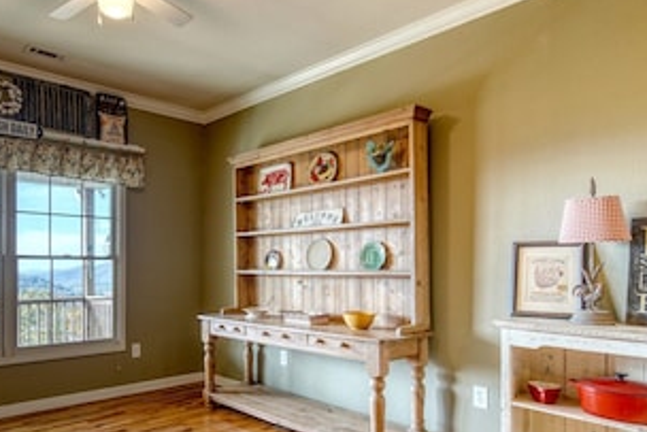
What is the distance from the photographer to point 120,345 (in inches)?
163

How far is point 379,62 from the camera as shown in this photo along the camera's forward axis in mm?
3740

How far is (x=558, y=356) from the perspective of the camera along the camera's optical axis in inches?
109

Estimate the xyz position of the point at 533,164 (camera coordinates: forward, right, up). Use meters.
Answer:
(3.00, 1.07, 0.24)

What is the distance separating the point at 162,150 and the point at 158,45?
1.33 metres

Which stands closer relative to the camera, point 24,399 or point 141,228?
point 24,399

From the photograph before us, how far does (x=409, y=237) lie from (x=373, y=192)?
0.45m

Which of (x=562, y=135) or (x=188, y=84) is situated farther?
(x=188, y=84)

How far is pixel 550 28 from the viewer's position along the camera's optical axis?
9.90 feet

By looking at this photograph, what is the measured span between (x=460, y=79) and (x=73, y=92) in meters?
2.90

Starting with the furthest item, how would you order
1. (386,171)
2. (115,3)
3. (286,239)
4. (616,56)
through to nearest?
(286,239) > (386,171) > (616,56) > (115,3)

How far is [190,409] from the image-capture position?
3763 millimetres

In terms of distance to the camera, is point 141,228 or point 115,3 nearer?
point 115,3

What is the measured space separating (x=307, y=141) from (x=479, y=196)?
1.26 m

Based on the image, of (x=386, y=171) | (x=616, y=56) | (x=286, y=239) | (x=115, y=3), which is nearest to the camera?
(x=115, y=3)

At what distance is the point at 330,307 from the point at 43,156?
2.49 m

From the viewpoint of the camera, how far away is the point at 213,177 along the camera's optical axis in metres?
4.89

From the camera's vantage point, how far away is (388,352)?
2.96 metres

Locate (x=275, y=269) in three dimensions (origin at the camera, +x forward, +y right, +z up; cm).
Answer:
(413, -43, -46)

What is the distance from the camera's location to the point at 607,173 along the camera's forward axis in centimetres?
276

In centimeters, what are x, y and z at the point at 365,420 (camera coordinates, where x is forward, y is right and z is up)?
(338, 25, -139)

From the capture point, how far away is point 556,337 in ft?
8.12

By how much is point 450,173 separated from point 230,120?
2.31m
